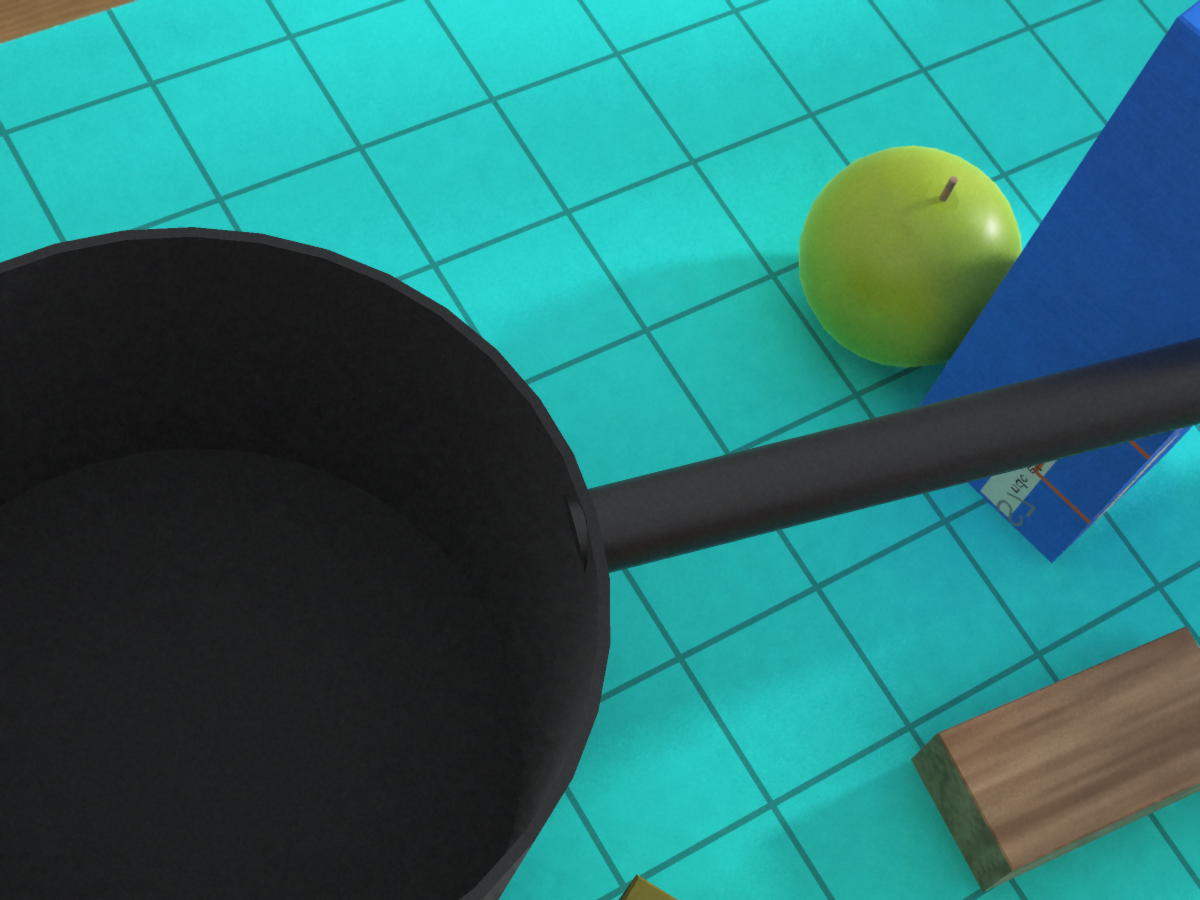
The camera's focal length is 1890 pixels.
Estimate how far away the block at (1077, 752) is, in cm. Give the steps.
Real size ≈ 4.6 cm
Opposite edges: (1047, 686), (1114, 830)
Size in the image = √((1114 - 1047)² + (830 - 686)²) = 159 px
Distance = focal length · real size / size in the image = 1890 · 4.6 / 159 = 54.7 cm
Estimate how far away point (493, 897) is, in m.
0.449
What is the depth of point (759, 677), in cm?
58.1
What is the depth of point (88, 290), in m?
0.494
